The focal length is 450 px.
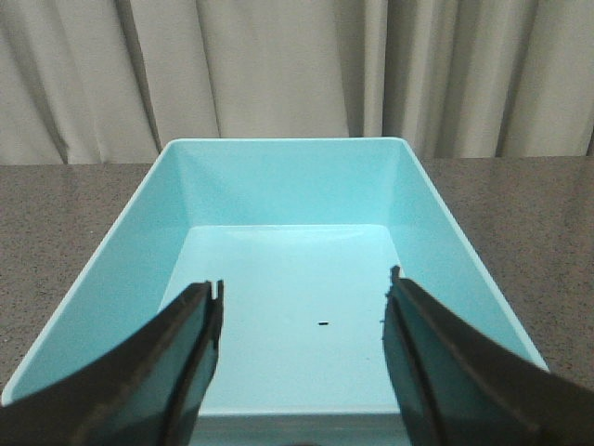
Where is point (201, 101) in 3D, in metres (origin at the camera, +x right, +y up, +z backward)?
(-0.129, 0.136, -0.615)

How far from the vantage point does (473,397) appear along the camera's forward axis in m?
0.072

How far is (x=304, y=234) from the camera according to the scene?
488 millimetres

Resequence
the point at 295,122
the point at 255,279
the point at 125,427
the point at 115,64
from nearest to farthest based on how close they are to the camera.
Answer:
1. the point at 125,427
2. the point at 255,279
3. the point at 115,64
4. the point at 295,122

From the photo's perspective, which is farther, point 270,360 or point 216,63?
point 216,63

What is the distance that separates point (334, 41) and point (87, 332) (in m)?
0.471

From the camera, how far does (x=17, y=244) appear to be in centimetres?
48.5

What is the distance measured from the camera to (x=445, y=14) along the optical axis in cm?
61.3

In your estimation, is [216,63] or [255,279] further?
[216,63]

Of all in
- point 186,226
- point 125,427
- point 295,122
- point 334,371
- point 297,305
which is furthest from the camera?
point 295,122

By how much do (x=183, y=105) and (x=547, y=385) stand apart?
59.9 centimetres

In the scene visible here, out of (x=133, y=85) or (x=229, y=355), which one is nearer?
(x=229, y=355)

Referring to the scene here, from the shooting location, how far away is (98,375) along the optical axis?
2.86 inches

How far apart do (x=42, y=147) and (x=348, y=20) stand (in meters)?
0.462

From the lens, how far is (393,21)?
2.020 ft

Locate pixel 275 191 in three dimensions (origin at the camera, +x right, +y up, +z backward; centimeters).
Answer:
(-2.4, 1.1, -48.1)

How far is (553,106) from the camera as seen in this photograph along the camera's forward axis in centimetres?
64.9

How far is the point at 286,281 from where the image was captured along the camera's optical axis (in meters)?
0.420

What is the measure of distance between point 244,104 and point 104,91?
18.3 cm

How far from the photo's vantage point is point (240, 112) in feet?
2.127

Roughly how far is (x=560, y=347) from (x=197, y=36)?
51.3 centimetres

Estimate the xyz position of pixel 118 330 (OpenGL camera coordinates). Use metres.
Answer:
(-0.120, -0.085, -0.307)

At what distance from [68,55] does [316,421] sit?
0.578 meters
